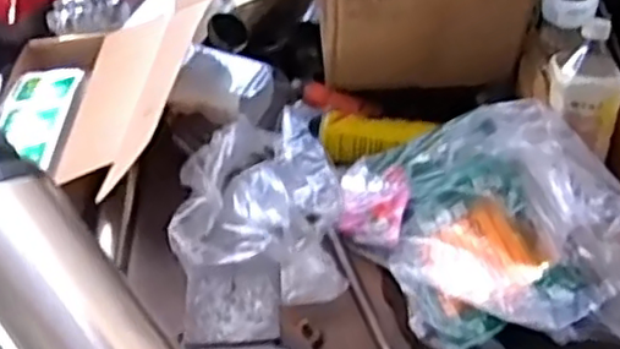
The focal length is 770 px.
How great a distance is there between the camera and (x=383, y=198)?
930 millimetres

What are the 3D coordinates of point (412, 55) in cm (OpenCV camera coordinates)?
(13.3, -15.4, 98.1)

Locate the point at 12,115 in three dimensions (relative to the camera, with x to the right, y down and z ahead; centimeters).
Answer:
(-41.3, -8.4, 109.3)

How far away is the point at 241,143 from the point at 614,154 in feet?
1.501

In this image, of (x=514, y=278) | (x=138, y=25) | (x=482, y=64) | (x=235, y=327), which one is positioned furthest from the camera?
(x=138, y=25)

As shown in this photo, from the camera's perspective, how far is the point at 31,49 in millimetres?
1144

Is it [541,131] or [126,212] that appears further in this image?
[126,212]

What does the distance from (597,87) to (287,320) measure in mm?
441

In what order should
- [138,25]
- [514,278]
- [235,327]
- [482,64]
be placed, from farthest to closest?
[138,25] > [482,64] > [514,278] > [235,327]

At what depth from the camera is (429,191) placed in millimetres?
924

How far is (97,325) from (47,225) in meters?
0.056

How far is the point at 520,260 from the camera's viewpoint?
0.864 meters

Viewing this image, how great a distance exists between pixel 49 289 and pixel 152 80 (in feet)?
2.235

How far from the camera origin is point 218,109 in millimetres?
1093

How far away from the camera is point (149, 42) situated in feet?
3.456

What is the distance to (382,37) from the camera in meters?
0.955

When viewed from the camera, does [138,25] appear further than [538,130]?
Yes

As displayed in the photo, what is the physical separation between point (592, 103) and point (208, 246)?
0.474m

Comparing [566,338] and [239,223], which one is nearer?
[566,338]

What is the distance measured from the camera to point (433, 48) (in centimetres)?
97.5

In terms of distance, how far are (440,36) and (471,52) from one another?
0.163 ft

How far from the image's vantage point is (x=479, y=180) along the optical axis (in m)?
0.905

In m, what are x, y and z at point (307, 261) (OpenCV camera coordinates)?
(-0.002, 0.096, 0.879)
